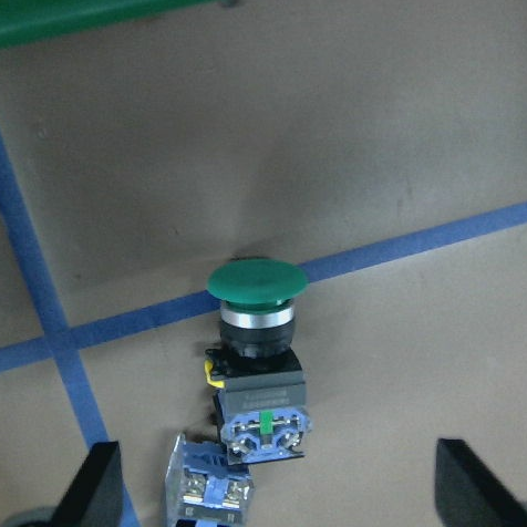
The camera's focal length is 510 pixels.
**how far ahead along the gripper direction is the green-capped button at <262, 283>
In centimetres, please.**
Close to 3.1 centimeters.

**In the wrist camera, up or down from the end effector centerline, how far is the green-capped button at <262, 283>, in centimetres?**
I'd say 4.7 centimeters up.

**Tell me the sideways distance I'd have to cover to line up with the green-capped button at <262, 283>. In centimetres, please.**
Estimate: 0.5 centimeters left.

